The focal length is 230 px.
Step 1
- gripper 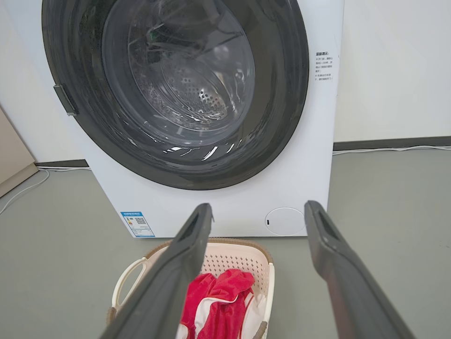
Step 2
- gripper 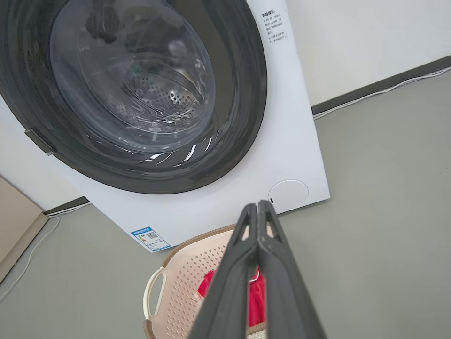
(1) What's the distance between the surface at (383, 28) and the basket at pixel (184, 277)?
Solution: 1233 mm
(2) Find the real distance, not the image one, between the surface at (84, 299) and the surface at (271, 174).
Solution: 800 mm
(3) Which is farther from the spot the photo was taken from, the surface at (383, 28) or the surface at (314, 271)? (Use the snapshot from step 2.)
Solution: the surface at (383, 28)
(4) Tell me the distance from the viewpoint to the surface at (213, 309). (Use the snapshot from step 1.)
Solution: 455 mm
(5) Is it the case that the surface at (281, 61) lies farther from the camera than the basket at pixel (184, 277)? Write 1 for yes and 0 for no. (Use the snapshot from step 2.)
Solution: 0
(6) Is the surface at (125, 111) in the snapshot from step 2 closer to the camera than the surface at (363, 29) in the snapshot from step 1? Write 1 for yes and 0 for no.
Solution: 1
